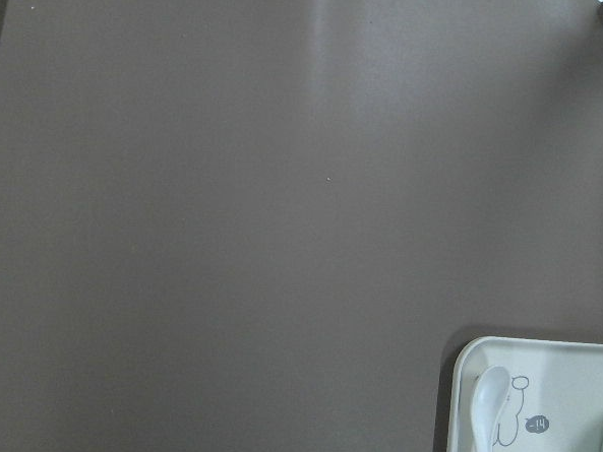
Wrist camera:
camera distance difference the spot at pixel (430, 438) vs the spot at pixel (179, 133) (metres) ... 0.055
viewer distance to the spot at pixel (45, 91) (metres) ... 0.315
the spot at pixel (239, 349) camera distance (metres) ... 0.348
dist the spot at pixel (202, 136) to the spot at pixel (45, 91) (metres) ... 0.106
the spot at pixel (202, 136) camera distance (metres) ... 0.348
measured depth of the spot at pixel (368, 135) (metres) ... 0.393
